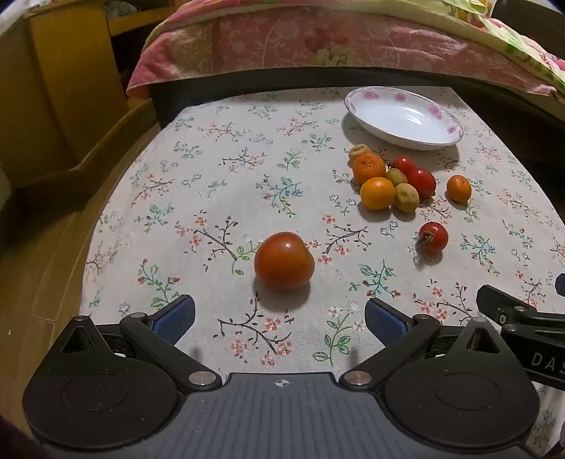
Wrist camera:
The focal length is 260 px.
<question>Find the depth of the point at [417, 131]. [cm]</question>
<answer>About 33.7 cm.</answer>
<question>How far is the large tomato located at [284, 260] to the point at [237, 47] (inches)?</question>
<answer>About 16.2 in.</answer>
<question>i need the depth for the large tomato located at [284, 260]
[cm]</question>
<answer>About 17.7 cm.</answer>
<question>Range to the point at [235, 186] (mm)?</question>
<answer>About 268 mm.</answer>
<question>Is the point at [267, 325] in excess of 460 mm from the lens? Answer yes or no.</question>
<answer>No.</answer>
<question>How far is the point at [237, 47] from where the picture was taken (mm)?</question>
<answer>About 372 mm.</answer>
